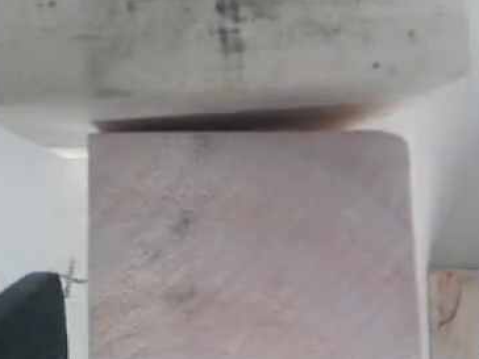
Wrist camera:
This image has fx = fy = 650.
Question: How much should the hand move up or down, in its own frame, to line up with the smallest cube at (455, 357)?
Answer: down: 3.6cm

Question: Would the smallest cube at (455, 357) remain out ahead of the end effector after it moves 2cm forward? Reply YES or NO.
Answer: YES

Question: Move the end effector until it points at the mid-sized cube at (250, 303) — how far in each direction, sideways and vertical?
Answer: left: 0.4cm, up: 0.8cm

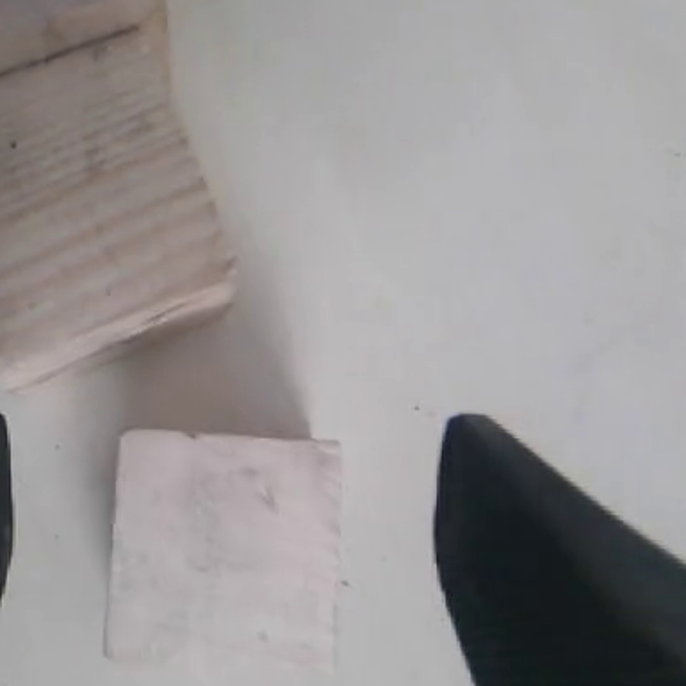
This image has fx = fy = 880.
Question: How much should the hand move up or down, in its own frame, to line up with the smallest cube at (225, 571)?
Answer: down: 3.3cm

